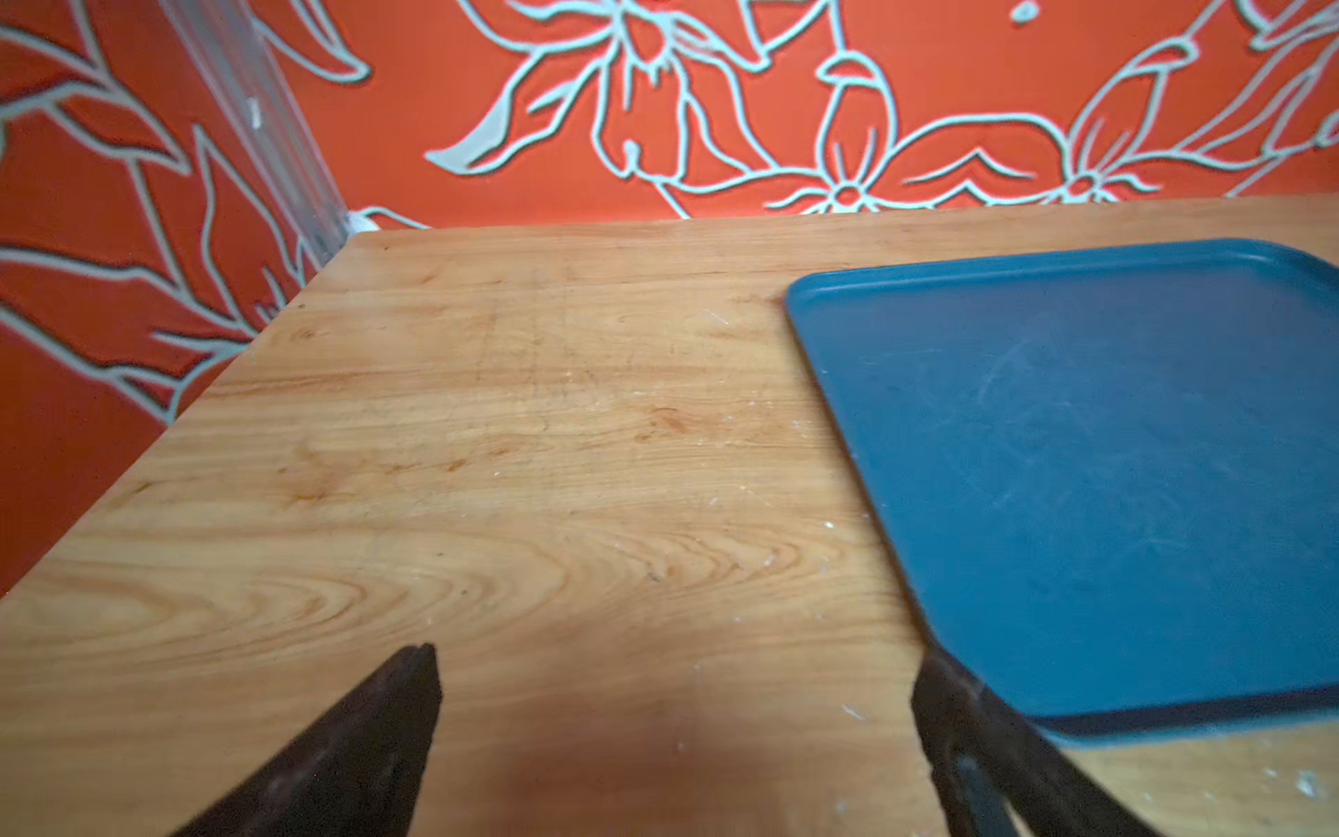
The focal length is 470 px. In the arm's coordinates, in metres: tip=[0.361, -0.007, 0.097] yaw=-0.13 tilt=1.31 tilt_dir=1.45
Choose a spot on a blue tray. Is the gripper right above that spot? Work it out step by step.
Blue tray: at (1088, 464)
Going straight down, the gripper lands at: (687, 778)
Offset right in the picture ≈ 0.193 m
Offset up in the picture ≈ 0.110 m
Picture right, in the arm's axes = (cos(yaw), sin(yaw)) = (cos(-0.13), sin(-0.13)) = (0.992, -0.130)
Picture up, in the arm's axes = (-sin(yaw), cos(yaw)) = (0.130, 0.992)
Move = offset right * picture right + offset up * picture up = 0.193 * (0.992, -0.130) + 0.110 * (0.130, 0.992) = (0.206, 0.084) m
Target = tip + move = (0.361, -0.007) + (0.206, 0.084) = (0.567, 0.077) m
Length of the move = sqrt(0.206^2 + 0.084^2) = 0.222 m
Lined up (within 0.02 m)? 0.222 >= 0.02, so no
